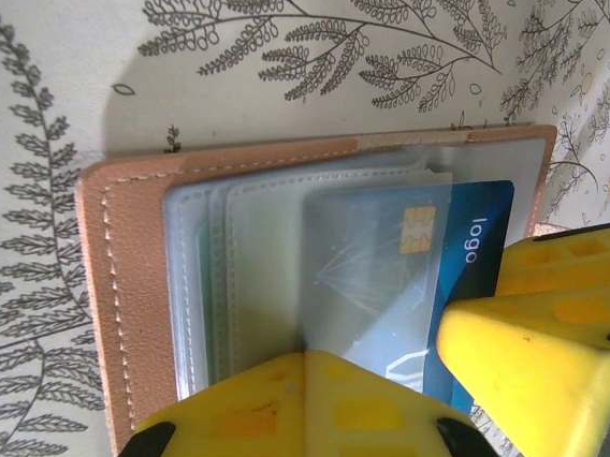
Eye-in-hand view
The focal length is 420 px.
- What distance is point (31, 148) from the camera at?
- 2.3 in
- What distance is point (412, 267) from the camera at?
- 3.9 in
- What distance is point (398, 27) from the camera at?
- 3.8 in
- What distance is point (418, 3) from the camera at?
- 3.9 in
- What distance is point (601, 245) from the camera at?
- 4.4 in
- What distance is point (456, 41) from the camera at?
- 4.4 in
